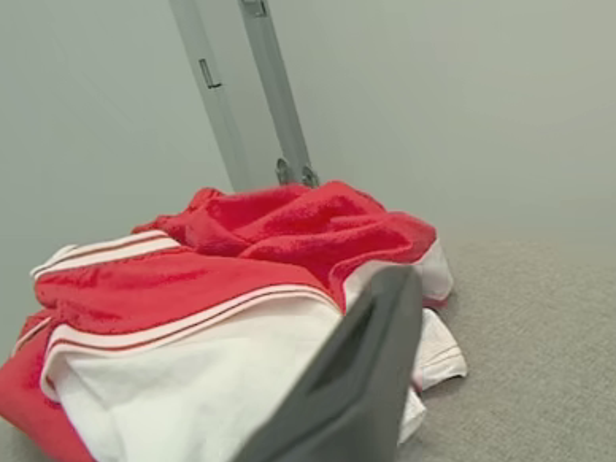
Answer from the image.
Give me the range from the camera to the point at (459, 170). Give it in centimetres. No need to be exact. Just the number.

102

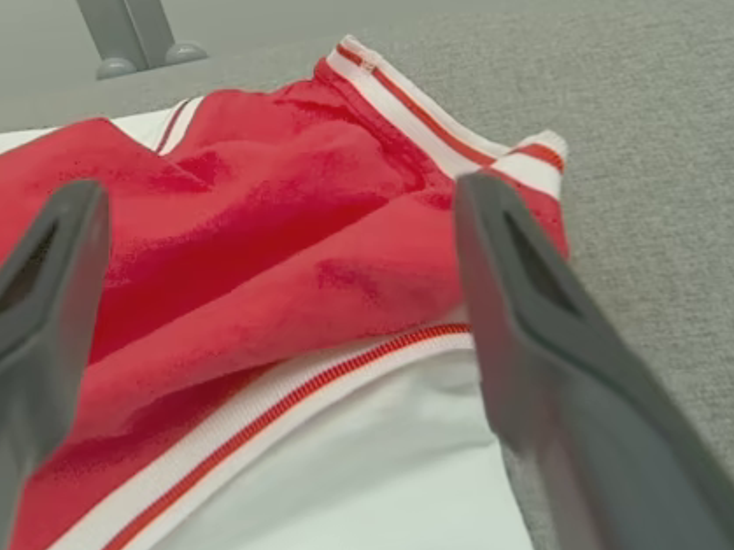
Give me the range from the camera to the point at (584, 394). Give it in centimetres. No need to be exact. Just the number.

8

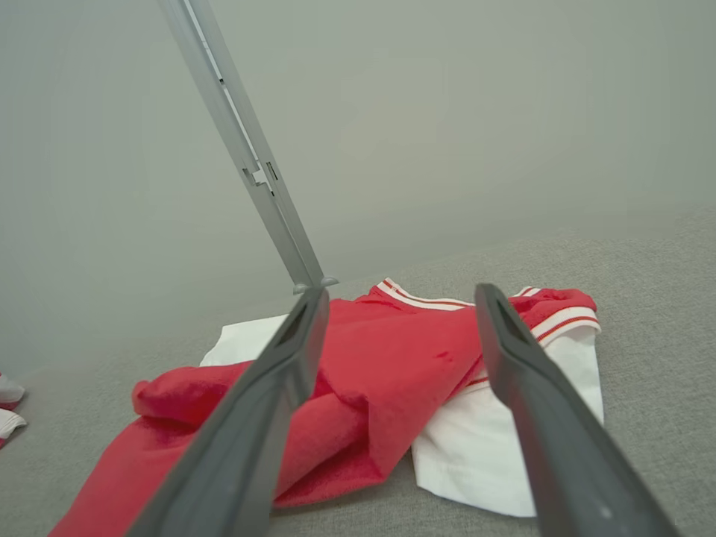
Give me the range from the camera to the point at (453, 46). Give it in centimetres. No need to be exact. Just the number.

58

